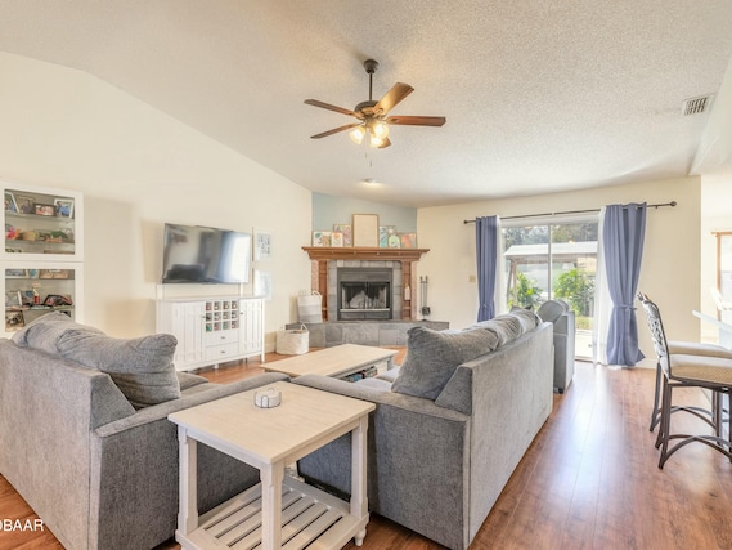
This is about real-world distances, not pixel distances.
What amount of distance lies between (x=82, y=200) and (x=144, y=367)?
9.08ft

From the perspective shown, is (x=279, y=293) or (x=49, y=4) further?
(x=279, y=293)

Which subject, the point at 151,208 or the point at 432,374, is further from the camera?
the point at 151,208

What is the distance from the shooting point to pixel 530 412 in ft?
7.92

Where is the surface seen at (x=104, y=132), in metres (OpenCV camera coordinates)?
(-2.65, -1.45, 3.59)

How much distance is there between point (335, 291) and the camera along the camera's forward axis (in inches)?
241

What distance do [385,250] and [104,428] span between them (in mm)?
5167

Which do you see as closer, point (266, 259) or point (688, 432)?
point (688, 432)

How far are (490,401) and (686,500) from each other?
1277 millimetres

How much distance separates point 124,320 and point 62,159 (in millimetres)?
1658

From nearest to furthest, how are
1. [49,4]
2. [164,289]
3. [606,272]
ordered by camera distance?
1. [49,4]
2. [164,289]
3. [606,272]

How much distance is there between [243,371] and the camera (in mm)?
4286

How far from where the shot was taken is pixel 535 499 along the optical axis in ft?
6.33

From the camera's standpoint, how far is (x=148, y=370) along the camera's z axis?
150cm

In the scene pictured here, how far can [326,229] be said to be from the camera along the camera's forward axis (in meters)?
6.07

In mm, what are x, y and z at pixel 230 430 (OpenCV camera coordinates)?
(-487, 558, 1289)

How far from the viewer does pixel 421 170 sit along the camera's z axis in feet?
15.3

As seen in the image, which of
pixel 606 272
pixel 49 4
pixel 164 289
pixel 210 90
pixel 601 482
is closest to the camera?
pixel 601 482

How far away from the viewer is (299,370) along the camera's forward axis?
272 centimetres

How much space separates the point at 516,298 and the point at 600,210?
5.40 ft

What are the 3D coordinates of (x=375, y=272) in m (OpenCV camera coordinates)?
(0.14, -0.05, 6.37)

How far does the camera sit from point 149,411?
144 centimetres

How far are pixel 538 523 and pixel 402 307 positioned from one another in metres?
4.76
